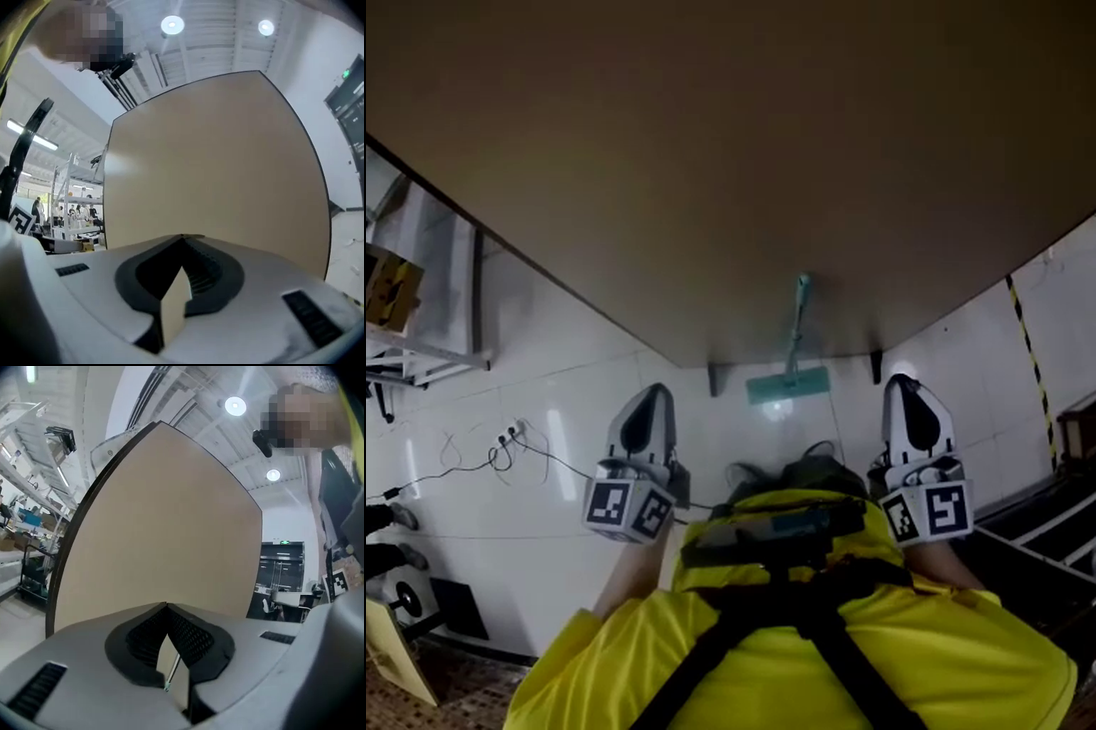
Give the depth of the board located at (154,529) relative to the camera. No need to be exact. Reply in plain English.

It's roughly 0.30 meters from the lens.

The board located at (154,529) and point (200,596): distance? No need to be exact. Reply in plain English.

Just about 0.29 meters.

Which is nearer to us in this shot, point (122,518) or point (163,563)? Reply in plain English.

Pretty sure it's point (122,518).

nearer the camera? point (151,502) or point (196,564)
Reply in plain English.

Point (151,502) is closest.

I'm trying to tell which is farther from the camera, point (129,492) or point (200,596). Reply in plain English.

Point (200,596) is further away.

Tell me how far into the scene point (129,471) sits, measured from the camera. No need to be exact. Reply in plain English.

Roughly 0.27 meters.

